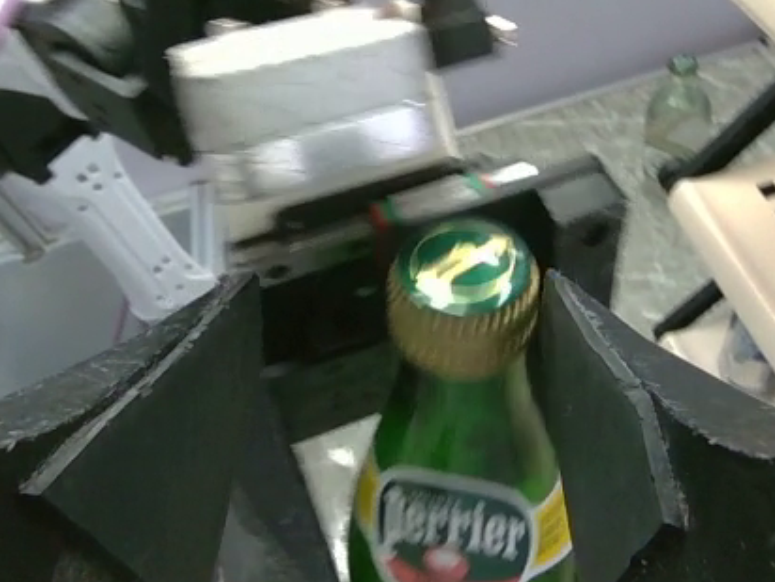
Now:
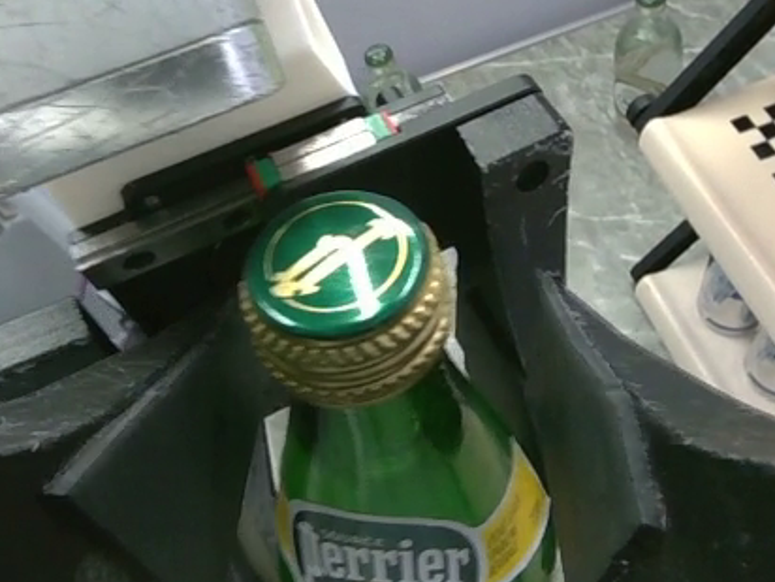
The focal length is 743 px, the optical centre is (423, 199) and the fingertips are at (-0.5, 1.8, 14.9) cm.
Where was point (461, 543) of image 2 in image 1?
[521, 516]
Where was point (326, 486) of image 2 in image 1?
[417, 456]
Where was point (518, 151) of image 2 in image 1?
[588, 214]
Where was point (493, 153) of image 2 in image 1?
[568, 213]
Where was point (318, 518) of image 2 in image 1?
[407, 485]
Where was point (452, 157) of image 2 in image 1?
[531, 213]
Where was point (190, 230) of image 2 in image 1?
[321, 252]
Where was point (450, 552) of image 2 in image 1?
[512, 521]
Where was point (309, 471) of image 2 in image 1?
[403, 444]
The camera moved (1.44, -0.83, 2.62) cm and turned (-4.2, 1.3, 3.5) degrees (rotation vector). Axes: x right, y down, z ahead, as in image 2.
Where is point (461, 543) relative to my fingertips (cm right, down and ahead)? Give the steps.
In image 1: (521, 516)
Lens distortion: small
Without the rotation = (521, 516) rotated by (4.2, -1.3, -3.5) degrees = (518, 447)
Disparity in y = 447 - 543 = -96 px
Pixels from centre = 447 - 199 = 248 px
Depth = (focal length * move down - pixels from centre * move ahead) / disparity = (743 * (-0.83) - 248 * 2.62) / (-96) = (-616.69 - 649.76) / (-96) = -1266.45 / (-96) = 13.2 cm
Right of the camera = (x - centre x) * depth / focal length = (461 - 423) * 13.2 / 743 = 0.7 cm
Down from the camera = (y - centre y) * depth / focal length = (543 - 199) * 13.2 / 743 = 6.1 cm
Offset = (right, down, depth) - fingertips = (0.7, 6.1, 13.2) - (-0.5, 1.8, 14.9) = (1.2, 4.3, -1.7) cm
Would the fingertips close on that exact spot? maybe
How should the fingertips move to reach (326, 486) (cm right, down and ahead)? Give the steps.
In image 1: (417, 456)
Lens distortion: small
Without the rotation = (417, 456) rotated by (4.2, -1.3, -3.5) degrees = (414, 397)
Disparity in y = 397 - 486 = -89 px
Pixels from centre = 397 - 199 = 198 px
Depth = (focal length * move down - pixels from centre * move ahead) / disparity = (743 * (-0.83) - 198 * 2.62) / (-89) = (-616.69 - 518.76) / (-89) = -1135.45 / (-89) = 12.8 cm
Right of the camera = (x - centre x) * depth / focal length = (326 - 423) * 12.8 / 743 = -1.7 cm
Down from the camera = (y - centre y) * depth / focal length = (486 - 199) * 12.8 / 743 = 4.9 cm
Offset = (right, down, depth) - fingertips = (-1.7, 4.9, 12.8) - (-0.5, 1.8, 14.9) = (-1.2, 3.1, -2.1) cm
Would the fingertips close on that exact spot? maybe
